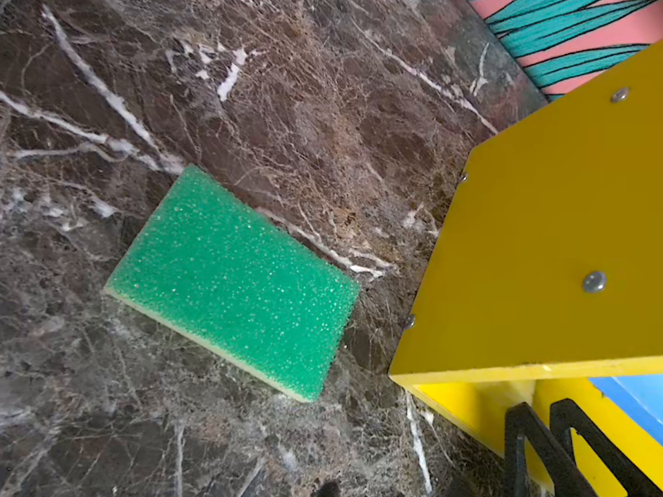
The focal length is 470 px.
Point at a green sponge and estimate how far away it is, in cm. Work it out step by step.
Position in the image: (236, 282)
Endpoints: (144, 226), (340, 340)
Apparent size = √((340 - 144)² + (340 - 226)²) = 227 px
True size ≈ 11.3 cm
Depth = focal length · true size / apparent size = 470 · 11.3 / 227 = 23.4 cm
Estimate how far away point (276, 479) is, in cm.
24.4
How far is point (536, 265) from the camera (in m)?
0.25
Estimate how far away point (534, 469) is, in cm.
33.7
